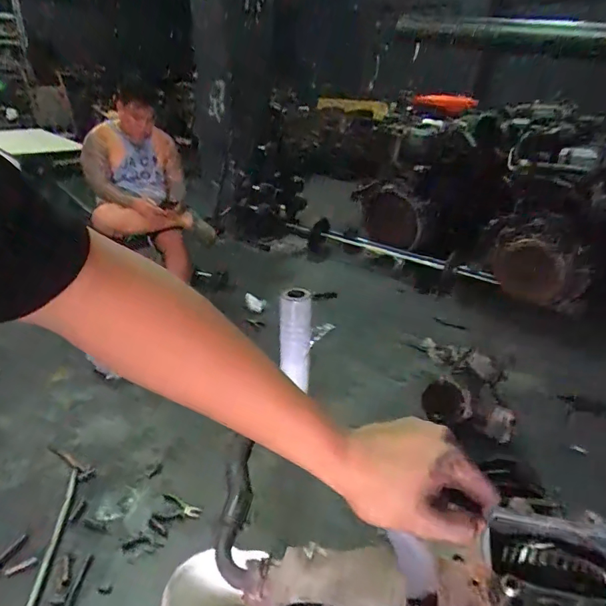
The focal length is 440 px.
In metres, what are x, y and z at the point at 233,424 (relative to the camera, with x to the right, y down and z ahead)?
(-0.056, 0.098, 0.356)

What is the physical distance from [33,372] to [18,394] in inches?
5.12

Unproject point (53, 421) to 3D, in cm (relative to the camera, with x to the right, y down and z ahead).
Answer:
(-106.2, 50.5, 189.2)

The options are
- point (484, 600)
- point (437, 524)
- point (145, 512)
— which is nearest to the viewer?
point (437, 524)

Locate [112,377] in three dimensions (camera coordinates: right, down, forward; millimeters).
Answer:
(-922, 360, 2148)

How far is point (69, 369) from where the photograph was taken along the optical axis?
2.146 metres

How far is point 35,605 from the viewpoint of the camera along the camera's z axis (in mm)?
1254

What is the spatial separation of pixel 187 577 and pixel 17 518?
0.810 metres

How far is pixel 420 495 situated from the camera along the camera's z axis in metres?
0.319

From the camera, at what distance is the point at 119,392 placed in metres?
2.087

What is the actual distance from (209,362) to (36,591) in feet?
4.721

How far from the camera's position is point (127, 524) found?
59.54 inches

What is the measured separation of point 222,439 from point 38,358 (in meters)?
1.051

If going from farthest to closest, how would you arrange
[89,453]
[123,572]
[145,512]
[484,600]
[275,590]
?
[89,453], [145,512], [123,572], [275,590], [484,600]

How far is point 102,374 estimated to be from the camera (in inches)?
85.51

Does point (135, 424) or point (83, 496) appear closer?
point (83, 496)

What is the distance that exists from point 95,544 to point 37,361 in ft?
3.431

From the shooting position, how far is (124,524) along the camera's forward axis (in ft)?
4.973

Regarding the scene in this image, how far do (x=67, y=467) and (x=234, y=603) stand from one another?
94.2cm

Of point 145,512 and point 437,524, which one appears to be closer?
point 437,524

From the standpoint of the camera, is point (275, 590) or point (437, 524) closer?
point (437, 524)

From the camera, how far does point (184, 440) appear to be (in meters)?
1.832

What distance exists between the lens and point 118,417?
1.962m
